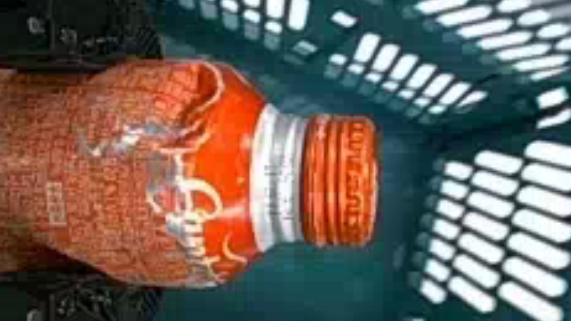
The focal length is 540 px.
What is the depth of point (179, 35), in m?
0.325
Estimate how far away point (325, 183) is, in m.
0.137
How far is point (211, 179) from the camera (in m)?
0.130
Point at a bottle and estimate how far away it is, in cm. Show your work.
Location: (77, 174)
Opposite edges: (142, 60), (142, 285)
Span in the image = 285 − 60 = 225 px
Physical span ≈ 6.1 cm
Depth = focal length × physical span / span in the image = 540 × 6.1 / 225 = 14.6 cm
